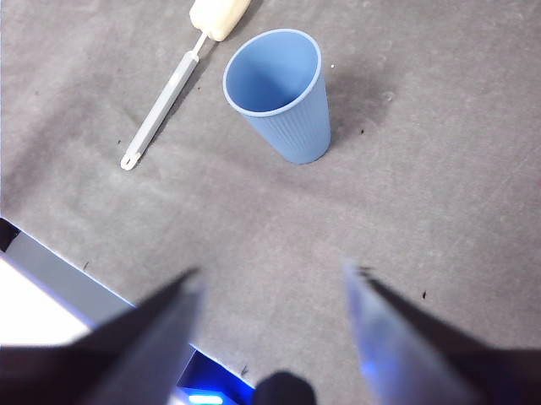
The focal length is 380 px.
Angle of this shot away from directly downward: 29°
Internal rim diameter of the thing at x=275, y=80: 77 millimetres
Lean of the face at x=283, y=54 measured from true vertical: 2°
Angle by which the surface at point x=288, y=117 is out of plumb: 5°
